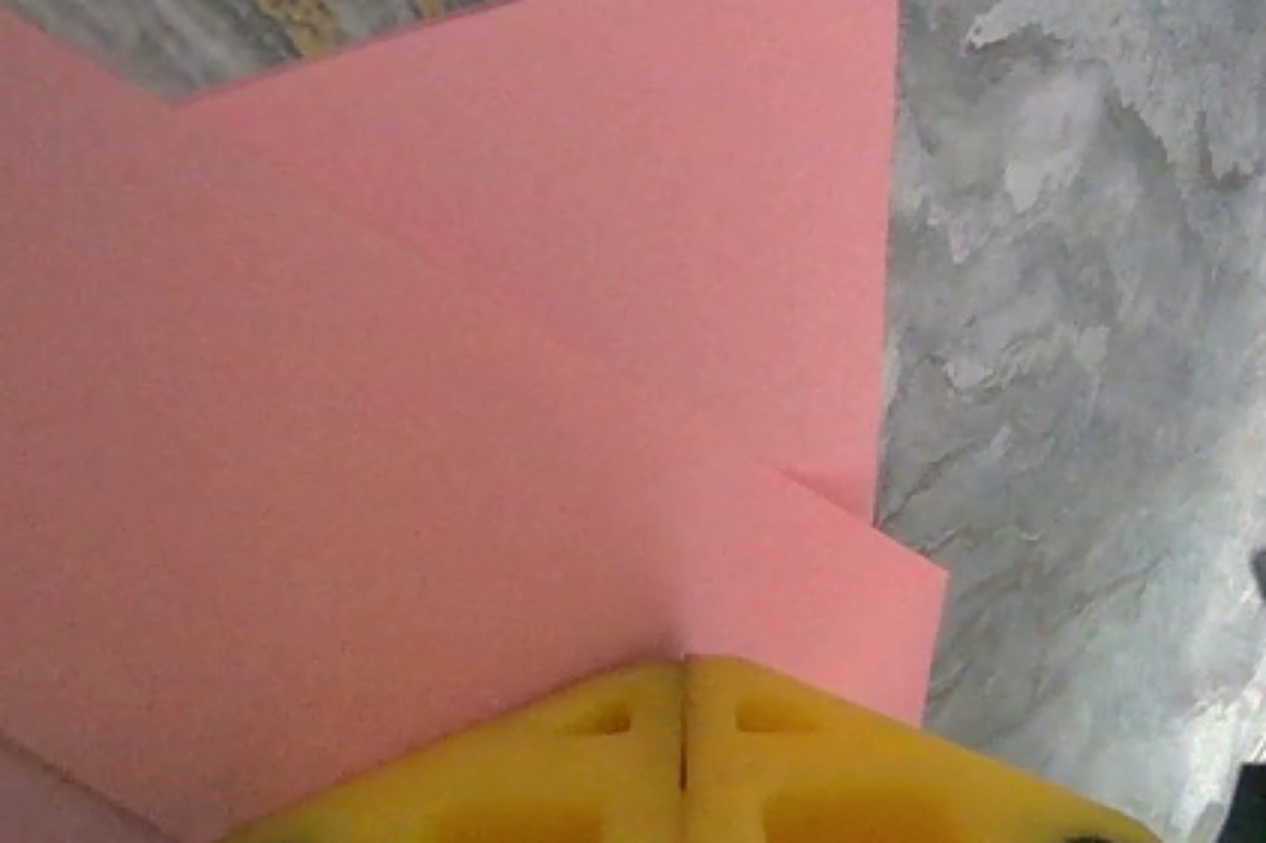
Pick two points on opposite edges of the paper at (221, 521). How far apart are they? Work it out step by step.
True span ≈ 3.0 cm
Opposite edges: (73, 774), (390, 237)
Span in pixels = sqrt((390 - 73)^2 + (774 - 237)^2) = 624 px
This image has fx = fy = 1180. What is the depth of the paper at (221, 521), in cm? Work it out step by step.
Depth = focal length * true span / span in pixels = 1180 * 3.0 / 624 = 5.7 cm
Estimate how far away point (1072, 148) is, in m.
0.135
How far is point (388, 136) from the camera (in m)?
0.060
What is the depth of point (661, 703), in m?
0.080
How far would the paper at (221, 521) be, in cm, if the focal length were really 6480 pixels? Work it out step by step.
Depth = focal length * true span / span in pixels = 6480 * 3.0 / 624 = 31.2 cm
